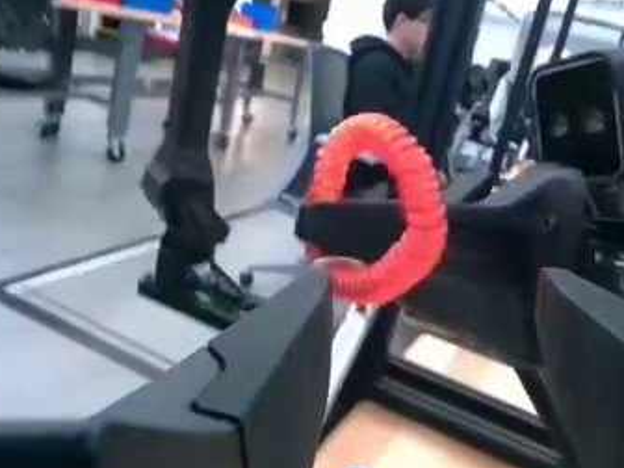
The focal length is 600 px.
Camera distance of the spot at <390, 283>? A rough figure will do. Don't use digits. six inches
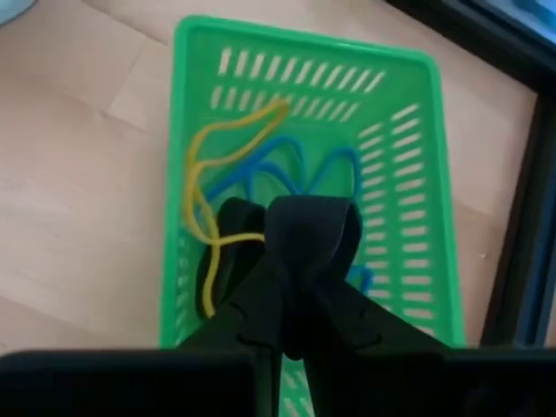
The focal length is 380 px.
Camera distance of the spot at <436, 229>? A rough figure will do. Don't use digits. six inches
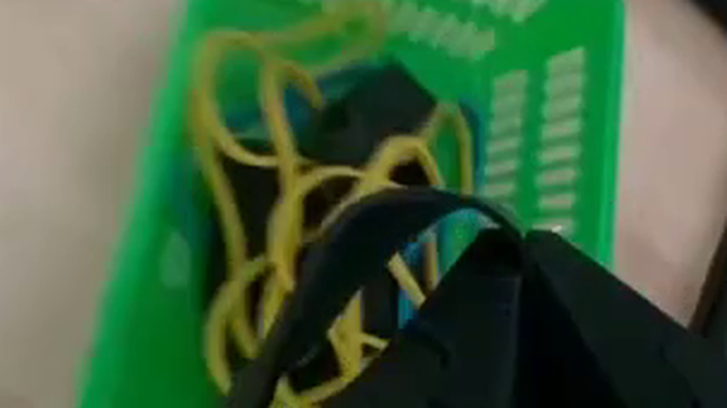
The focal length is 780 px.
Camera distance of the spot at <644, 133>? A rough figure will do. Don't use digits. eleven inches
